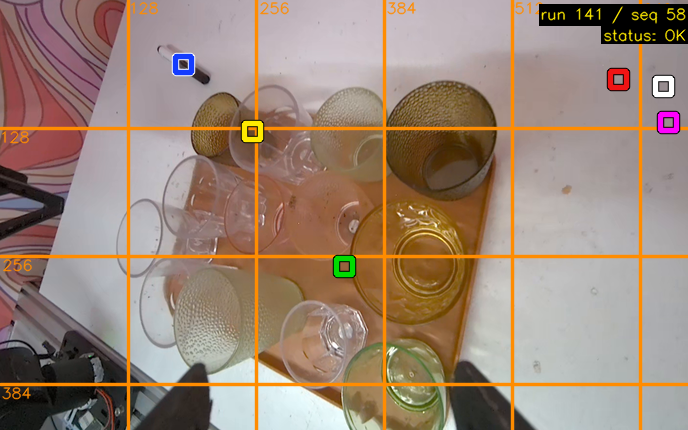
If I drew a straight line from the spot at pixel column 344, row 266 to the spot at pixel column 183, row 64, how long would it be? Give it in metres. Approximately 0.402 m.
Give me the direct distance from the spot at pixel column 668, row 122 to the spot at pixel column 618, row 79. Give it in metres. Approximately 0.047 m.
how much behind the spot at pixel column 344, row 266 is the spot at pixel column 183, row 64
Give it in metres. Approximately 0.144 m.
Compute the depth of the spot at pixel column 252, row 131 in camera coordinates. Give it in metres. Approximately 0.340 m.
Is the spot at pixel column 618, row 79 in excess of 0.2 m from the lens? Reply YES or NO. YES.
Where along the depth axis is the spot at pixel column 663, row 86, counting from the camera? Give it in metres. Approximately 0.268 m.
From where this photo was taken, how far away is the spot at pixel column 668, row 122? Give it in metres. Approximately 0.264 m.
